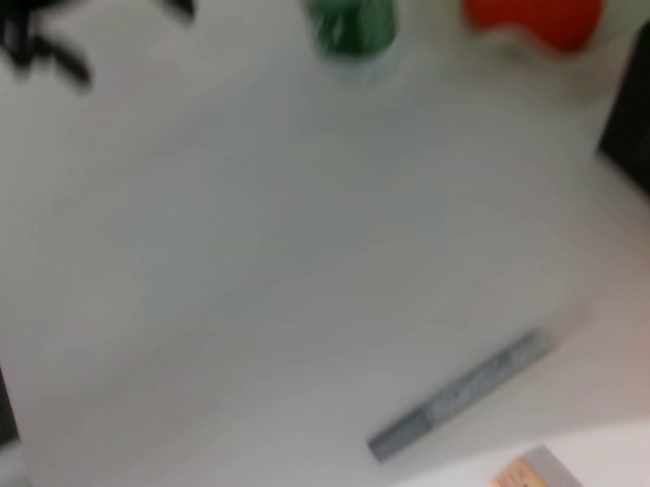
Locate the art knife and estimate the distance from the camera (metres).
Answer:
(462, 390), 0.315 metres

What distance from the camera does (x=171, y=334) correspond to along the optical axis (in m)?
0.35

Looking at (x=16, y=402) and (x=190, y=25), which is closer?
(x=16, y=402)

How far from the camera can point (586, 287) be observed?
0.33 meters

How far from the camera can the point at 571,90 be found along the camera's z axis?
37.9 cm

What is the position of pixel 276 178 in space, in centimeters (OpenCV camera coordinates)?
(-3.4, -4.1, 37.9)

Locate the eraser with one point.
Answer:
(533,475)

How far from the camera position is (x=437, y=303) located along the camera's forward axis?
0.34 meters

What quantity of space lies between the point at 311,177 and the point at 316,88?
0.216ft

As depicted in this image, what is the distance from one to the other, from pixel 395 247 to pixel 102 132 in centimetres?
21.1

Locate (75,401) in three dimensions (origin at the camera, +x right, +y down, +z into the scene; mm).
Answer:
(-140, 85, 338)

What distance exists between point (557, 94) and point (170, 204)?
247mm

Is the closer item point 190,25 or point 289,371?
point 289,371

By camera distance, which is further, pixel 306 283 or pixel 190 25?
pixel 190 25

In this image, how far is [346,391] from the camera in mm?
323

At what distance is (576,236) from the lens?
342mm

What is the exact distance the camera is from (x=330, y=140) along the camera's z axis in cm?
38.5

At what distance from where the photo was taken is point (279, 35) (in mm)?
424

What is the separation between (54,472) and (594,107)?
0.37 metres
